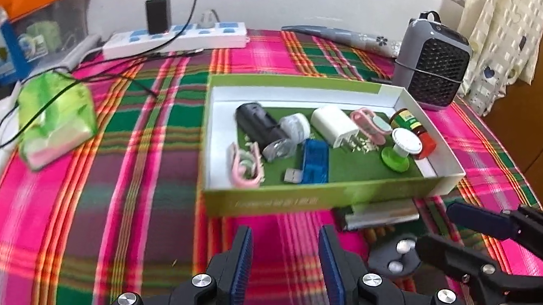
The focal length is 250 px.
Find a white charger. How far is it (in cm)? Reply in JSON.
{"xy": [331, 125], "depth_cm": 23.4}
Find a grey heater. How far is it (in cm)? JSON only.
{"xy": [436, 67], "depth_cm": 27.9}
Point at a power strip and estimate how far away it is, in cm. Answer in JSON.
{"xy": [178, 37], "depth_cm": 34.0}
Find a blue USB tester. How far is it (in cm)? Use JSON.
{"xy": [315, 161], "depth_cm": 20.8}
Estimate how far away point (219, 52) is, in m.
0.360
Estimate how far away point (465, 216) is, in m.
0.145
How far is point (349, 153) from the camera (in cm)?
24.1
